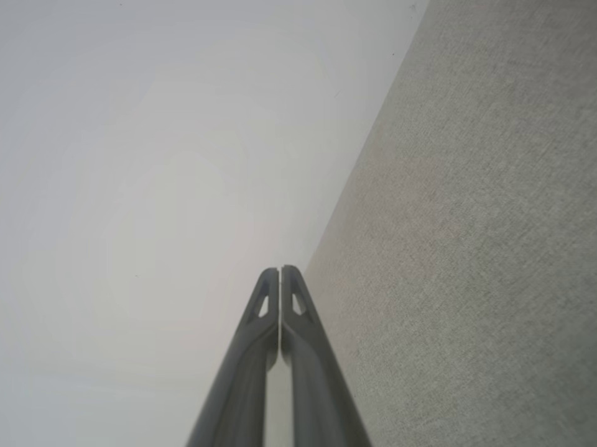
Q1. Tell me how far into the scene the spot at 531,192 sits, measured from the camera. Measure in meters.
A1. 0.157 meters

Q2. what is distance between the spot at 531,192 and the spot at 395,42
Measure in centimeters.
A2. 43.4 centimeters

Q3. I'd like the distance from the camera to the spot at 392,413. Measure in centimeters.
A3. 21.9 centimeters

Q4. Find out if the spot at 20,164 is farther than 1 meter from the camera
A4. No

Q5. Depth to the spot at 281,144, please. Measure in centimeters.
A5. 55.0 centimeters

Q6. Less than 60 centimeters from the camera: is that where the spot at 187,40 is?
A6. Yes

